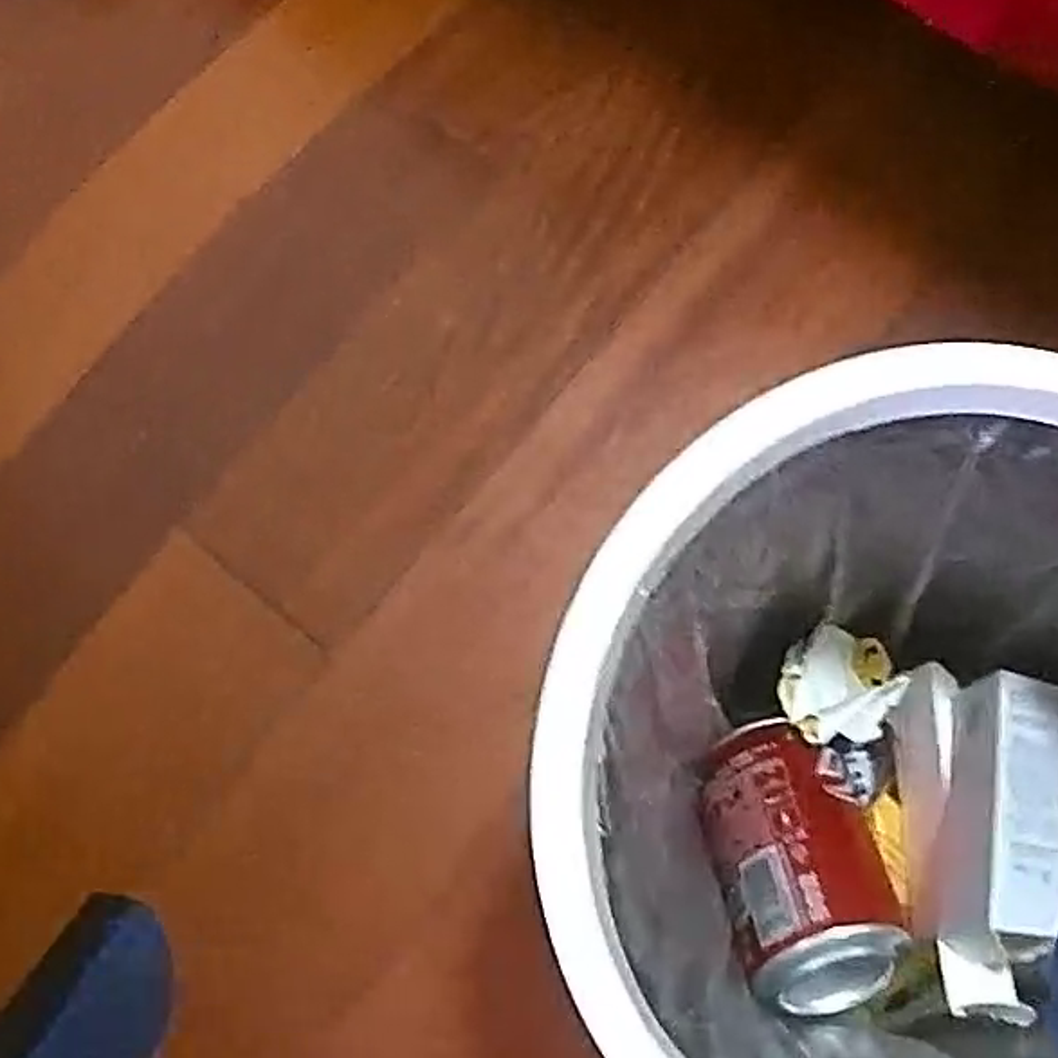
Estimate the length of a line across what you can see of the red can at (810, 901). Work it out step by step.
Physical size ≈ 12.1 cm
Opposite edges: (766, 721), (838, 1012)
Apparent size = sqrt((838 - 766)^2 + (1012 - 721)^2) = 300 px
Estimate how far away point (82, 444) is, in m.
0.608
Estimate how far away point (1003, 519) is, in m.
0.362
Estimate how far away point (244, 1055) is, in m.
0.511
